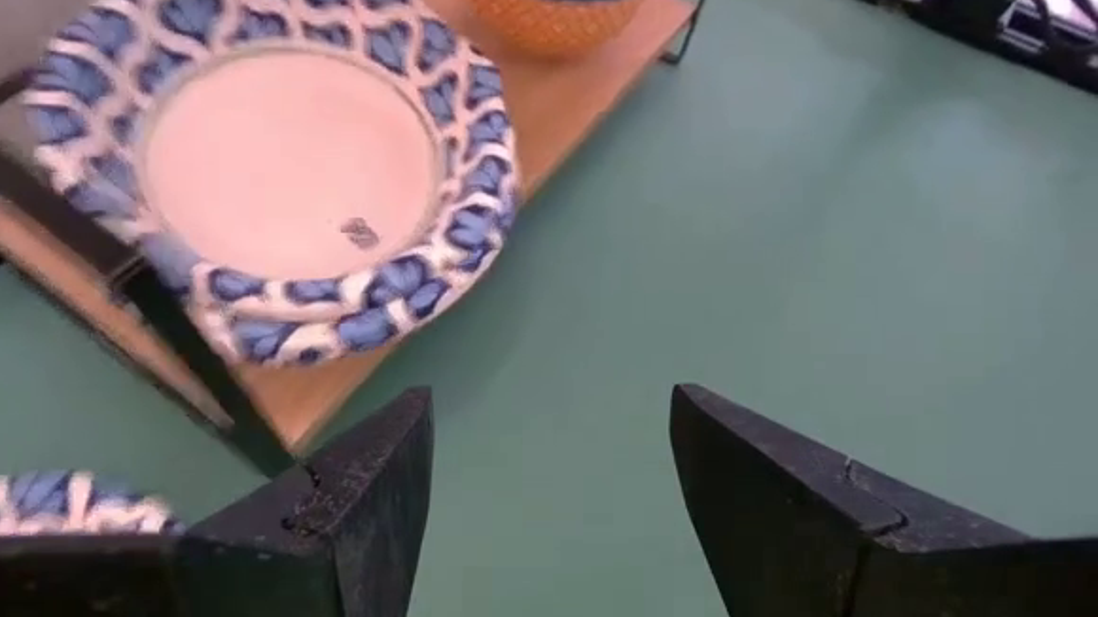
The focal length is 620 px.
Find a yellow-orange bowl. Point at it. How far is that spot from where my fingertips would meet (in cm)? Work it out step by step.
Where the fingertips would meet: at (554, 413), depth ≈ 11.0 cm
Yellow-orange bowl: at (553, 27), depth ≈ 34.5 cm
Forward = object depth - fingertip depth = 34.5 - 11.0 = 23.5 cm
Right of the fingertips ≈ 2.1 cm
Down from the fingertips ≈ -17.7 cm
Total distance = sqrt(forward^2 + right^2 + down^2) = sqrt(23.5^2 + 2.1^2 + (-17.7)^2) = 29.5 cm
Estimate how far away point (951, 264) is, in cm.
39.7
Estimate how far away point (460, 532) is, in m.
0.279
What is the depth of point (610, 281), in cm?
36.4
